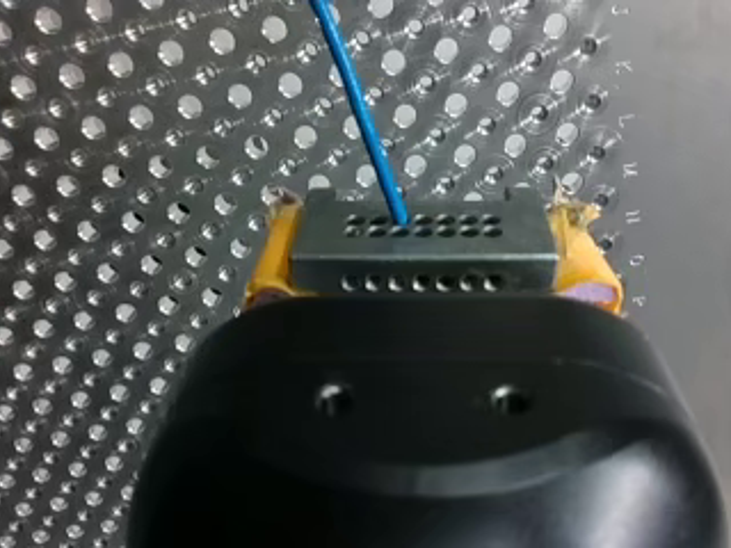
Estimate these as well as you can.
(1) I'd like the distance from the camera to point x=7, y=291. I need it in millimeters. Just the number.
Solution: 313
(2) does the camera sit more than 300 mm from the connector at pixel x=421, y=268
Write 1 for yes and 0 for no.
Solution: 0
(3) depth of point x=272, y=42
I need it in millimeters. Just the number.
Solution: 257
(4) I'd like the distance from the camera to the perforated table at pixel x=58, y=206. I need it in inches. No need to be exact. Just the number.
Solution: 12
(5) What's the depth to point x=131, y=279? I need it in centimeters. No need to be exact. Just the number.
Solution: 31
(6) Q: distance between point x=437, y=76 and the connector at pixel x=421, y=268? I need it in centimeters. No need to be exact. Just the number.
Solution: 16
